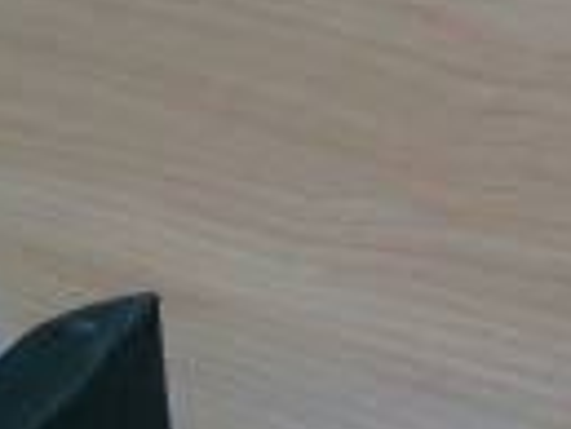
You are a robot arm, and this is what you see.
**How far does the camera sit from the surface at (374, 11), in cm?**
Approx. 36.7 cm.

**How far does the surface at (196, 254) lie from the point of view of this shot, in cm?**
Approx. 30.4 cm.

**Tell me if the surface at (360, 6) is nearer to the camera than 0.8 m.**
Yes.

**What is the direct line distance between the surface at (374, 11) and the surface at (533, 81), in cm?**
Approx. 7.7 cm.

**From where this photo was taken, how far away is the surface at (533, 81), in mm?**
Approx. 316 mm.

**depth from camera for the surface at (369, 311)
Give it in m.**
Approx. 0.269 m.

